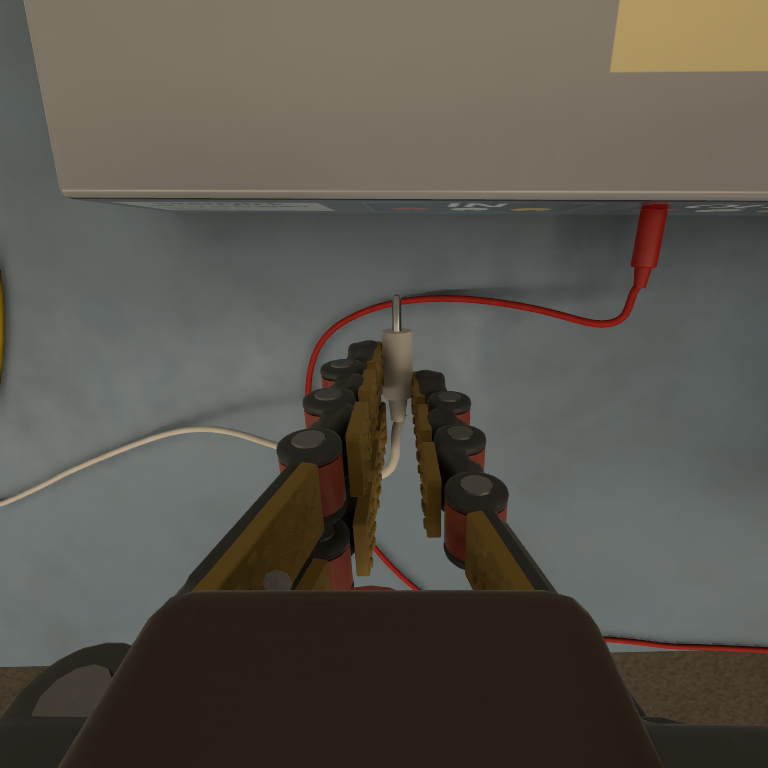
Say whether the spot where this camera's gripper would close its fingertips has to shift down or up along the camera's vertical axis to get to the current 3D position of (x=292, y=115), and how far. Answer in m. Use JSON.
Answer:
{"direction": "up", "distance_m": 0.113}

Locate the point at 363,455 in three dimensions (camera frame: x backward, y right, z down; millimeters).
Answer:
(-110, -5, 17)

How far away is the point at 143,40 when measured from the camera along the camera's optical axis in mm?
167

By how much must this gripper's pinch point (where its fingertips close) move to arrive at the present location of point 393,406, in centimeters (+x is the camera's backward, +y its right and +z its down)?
(-1.2, -0.1, -0.1)

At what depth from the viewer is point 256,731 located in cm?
2.3

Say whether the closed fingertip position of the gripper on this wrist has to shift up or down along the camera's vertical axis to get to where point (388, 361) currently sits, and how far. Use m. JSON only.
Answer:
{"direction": "up", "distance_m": 0.019}

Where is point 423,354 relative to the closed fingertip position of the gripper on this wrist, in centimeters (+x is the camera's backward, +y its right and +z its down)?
(-12.3, 2.0, -2.9)

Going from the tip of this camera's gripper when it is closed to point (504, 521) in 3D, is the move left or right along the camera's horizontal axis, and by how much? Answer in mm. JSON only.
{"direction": "right", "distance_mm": 22}

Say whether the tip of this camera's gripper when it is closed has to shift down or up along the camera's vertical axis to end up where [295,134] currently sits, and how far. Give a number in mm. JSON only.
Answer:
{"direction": "up", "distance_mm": 106}

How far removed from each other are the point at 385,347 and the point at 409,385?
0.71 inches

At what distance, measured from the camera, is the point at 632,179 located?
0.172 m

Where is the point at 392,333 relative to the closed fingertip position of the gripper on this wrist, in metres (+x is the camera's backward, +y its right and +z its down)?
(-0.001, -0.002, -0.029)

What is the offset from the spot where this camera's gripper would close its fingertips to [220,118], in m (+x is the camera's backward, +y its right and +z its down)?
(-0.005, -0.068, -0.112)

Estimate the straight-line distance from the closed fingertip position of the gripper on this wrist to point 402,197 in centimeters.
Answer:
8.5

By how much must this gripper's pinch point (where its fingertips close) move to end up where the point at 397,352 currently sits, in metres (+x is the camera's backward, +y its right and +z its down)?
(-0.002, 0.000, -0.022)

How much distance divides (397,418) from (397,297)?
0.159 ft

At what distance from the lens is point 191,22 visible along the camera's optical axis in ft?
0.538

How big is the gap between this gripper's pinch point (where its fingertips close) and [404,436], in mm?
143

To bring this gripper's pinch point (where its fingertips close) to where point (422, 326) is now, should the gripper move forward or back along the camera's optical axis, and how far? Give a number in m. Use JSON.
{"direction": "forward", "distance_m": 0.117}
